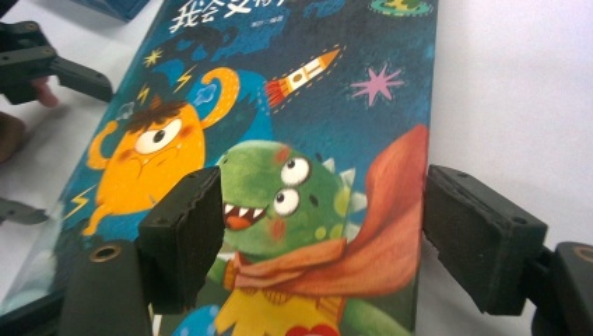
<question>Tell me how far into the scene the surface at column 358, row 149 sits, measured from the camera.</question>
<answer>I'd estimate 10.6 centimeters.</answer>
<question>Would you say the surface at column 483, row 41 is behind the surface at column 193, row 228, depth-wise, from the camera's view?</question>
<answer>yep</answer>
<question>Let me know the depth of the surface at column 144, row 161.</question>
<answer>17.0 centimeters from the camera.</answer>
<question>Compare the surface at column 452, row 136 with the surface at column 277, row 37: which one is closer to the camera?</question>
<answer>The surface at column 452, row 136 is closer.</answer>
